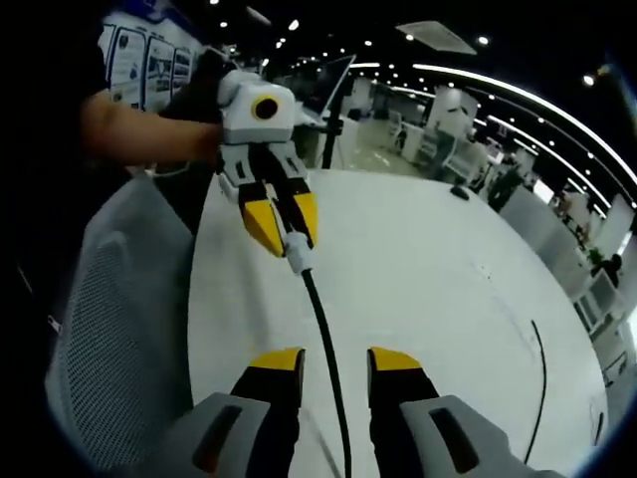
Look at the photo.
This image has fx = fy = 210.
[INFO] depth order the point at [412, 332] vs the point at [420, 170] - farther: the point at [420, 170]
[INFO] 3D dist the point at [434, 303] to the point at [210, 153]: 433 mm
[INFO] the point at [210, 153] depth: 256 mm
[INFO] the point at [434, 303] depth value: 322 mm
